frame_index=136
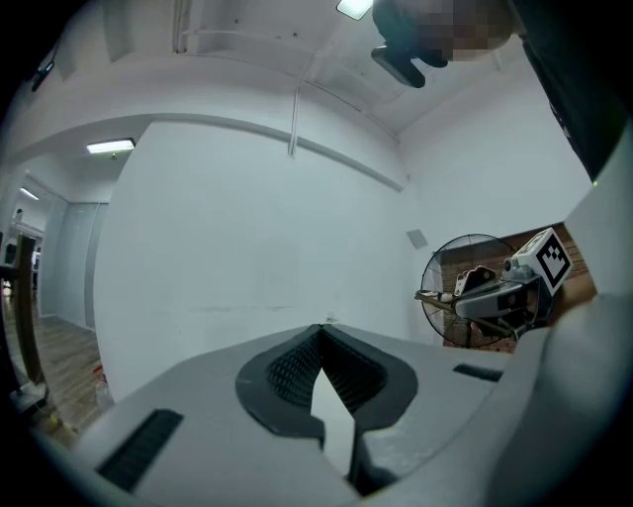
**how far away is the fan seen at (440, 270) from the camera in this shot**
around 129.9 cm

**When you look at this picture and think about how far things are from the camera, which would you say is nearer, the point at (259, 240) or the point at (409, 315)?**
the point at (259, 240)

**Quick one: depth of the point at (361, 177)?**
around 119.5 cm

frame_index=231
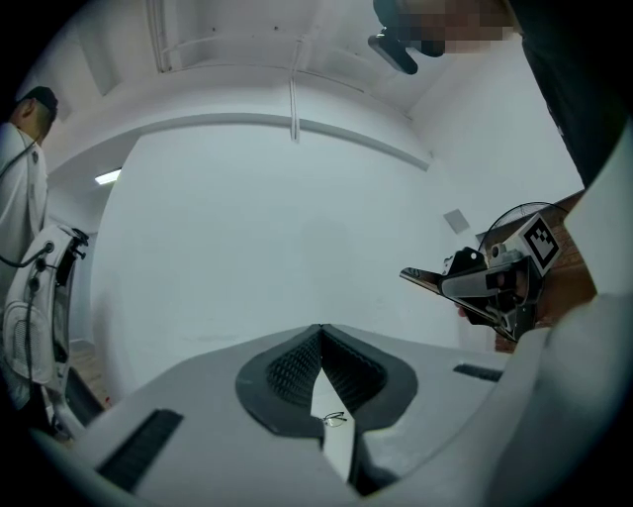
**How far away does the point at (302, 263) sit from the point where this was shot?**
around 57.2 cm

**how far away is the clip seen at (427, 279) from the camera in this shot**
around 20.7 cm

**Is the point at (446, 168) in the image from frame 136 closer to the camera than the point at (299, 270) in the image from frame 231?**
no

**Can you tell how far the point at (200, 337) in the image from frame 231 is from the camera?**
around 39.2 cm

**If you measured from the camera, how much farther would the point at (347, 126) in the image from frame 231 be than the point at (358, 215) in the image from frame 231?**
around 11.0 cm

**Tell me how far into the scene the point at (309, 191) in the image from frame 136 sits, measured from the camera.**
around 91.4 cm

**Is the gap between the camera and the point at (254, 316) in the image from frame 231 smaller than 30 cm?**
no

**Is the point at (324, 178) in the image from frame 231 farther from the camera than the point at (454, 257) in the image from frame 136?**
no

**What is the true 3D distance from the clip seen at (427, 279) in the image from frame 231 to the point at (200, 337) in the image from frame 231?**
around 65.3 cm

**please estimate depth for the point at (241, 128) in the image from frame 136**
around 75.2 cm

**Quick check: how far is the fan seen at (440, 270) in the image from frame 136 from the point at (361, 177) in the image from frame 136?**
around 124.2 cm

